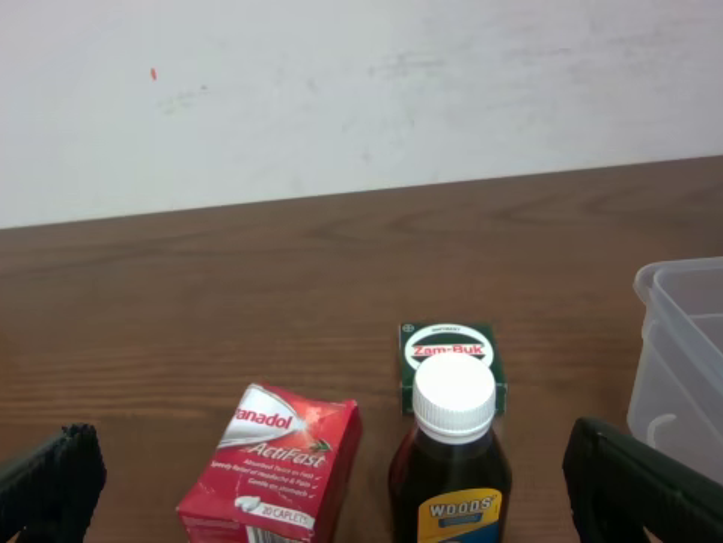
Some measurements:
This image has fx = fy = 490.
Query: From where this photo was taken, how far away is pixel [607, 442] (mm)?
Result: Pixel [607, 442] sits about 85 mm away.
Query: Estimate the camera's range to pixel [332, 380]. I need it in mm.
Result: 345 mm from the camera.
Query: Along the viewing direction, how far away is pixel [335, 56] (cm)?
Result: About 52.9 cm from the camera.
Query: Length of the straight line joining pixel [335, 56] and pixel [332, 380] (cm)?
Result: About 36.0 cm.
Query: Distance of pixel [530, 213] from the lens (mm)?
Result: The camera is 534 mm from pixel [530, 213].
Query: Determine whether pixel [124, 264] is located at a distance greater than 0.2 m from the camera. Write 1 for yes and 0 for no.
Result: 1
